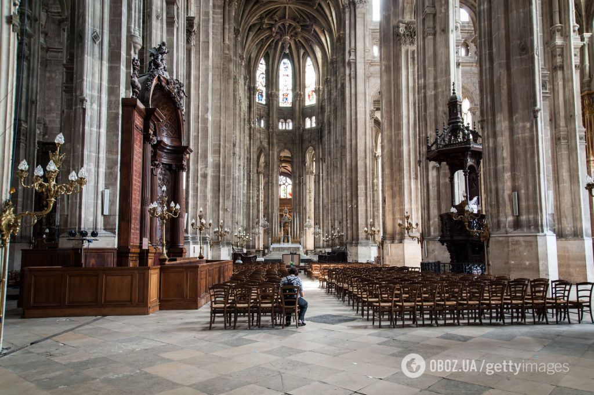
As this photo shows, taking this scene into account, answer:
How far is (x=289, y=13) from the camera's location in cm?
5469

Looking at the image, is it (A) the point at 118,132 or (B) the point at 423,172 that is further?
(B) the point at 423,172

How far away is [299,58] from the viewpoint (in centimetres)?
6238

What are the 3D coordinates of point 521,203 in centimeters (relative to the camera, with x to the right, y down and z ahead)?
(701, 18, 1405)

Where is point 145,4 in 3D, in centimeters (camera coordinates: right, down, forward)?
(-601, -768, 1791)

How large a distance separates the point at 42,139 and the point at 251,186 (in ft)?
115

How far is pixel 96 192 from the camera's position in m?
11.7

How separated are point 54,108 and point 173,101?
11565 mm

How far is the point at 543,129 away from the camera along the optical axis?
14.5m

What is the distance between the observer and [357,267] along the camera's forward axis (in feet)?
71.6

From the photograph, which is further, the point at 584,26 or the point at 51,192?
the point at 584,26

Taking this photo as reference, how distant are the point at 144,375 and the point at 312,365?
2.06 m

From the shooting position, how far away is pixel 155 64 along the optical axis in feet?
48.9

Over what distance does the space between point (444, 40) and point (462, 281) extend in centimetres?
1543

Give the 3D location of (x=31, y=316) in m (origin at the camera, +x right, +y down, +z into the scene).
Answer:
(-5.72, 2.57, 9.72)

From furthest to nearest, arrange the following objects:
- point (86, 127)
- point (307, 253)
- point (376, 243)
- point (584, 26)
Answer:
1. point (307, 253)
2. point (376, 243)
3. point (584, 26)
4. point (86, 127)

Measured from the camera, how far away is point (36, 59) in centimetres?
2178

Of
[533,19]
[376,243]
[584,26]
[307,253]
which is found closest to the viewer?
[533,19]

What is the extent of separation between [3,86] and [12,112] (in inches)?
17.9

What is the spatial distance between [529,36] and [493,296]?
943 centimetres

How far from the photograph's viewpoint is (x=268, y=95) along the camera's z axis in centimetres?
6256

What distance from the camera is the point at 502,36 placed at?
15000 mm

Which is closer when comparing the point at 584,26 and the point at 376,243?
the point at 584,26
